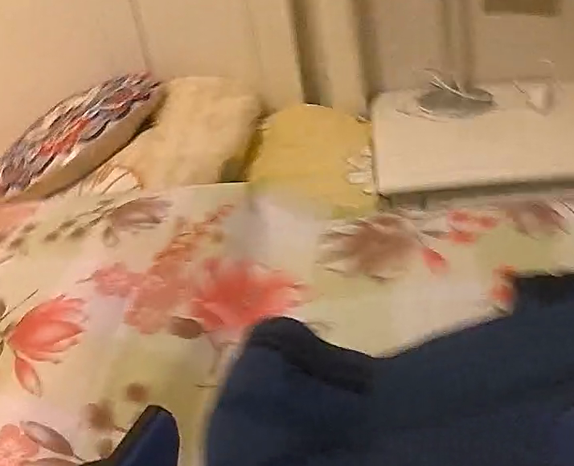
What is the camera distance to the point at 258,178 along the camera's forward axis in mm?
806

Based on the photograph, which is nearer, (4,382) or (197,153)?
(4,382)

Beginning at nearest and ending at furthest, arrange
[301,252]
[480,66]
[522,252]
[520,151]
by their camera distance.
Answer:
[522,252]
[301,252]
[520,151]
[480,66]

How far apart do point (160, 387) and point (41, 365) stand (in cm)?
7.1

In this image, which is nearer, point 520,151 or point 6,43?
point 520,151

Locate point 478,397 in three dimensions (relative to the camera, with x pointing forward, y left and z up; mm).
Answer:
(189, -80, -69)

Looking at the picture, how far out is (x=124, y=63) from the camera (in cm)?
100.8

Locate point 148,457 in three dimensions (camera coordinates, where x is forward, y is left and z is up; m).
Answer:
(0.095, 0.031, -0.047)

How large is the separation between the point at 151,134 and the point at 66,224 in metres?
0.477

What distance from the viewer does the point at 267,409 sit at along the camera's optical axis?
208 millimetres

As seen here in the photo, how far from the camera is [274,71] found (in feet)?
3.240

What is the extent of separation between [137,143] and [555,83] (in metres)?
0.846

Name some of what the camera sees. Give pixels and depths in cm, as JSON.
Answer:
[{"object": "bed", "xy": [10, 322], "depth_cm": 27.1}, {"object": "pillows", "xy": [204, 133], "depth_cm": 81.0}, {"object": "nightstand", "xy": [526, 141], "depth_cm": 73.3}, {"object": "headboard", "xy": [72, 10], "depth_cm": 94.2}]

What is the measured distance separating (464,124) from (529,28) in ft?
1.063

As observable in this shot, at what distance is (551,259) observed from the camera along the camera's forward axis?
0.986 ft

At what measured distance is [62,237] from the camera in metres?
0.340

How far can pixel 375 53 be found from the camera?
3.196ft

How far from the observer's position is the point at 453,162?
72.1cm
